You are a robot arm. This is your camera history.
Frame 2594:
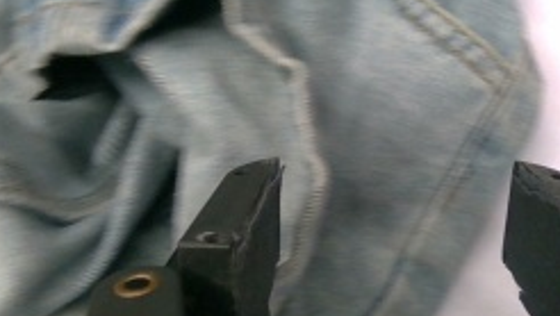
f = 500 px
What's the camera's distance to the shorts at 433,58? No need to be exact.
16 centimetres

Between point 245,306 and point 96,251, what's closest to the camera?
Point 245,306

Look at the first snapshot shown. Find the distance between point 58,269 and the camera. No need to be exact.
14 centimetres

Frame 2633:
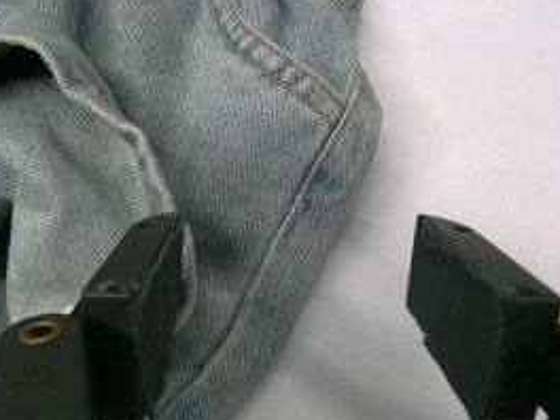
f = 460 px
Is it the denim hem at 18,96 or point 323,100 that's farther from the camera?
Point 323,100

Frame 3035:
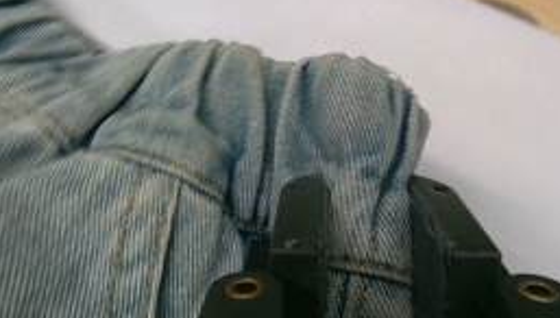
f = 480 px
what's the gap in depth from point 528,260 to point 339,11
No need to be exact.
7 centimetres

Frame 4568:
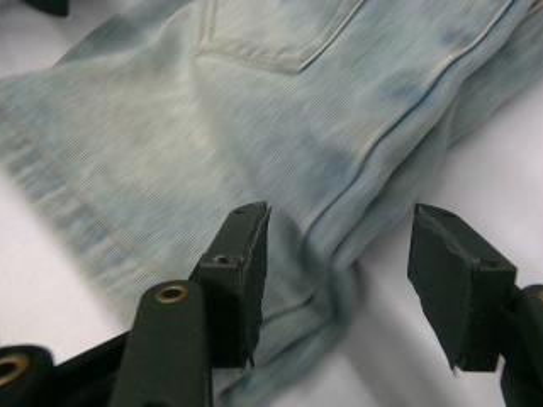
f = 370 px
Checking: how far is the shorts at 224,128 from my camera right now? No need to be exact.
17 centimetres

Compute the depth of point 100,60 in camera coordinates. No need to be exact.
20 centimetres

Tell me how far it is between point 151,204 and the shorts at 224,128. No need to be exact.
5 centimetres

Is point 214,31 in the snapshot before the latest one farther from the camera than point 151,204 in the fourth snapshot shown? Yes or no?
Yes

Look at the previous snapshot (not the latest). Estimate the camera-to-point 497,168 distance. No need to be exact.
17 centimetres

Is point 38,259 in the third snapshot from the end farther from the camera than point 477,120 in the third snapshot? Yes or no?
No

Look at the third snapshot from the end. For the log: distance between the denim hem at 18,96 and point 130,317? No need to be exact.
8 centimetres

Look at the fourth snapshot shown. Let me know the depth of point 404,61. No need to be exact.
13 centimetres

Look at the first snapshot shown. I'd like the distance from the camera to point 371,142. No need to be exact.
16 centimetres

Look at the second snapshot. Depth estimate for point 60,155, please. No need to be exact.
11 centimetres

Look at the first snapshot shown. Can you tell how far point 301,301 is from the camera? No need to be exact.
15 centimetres

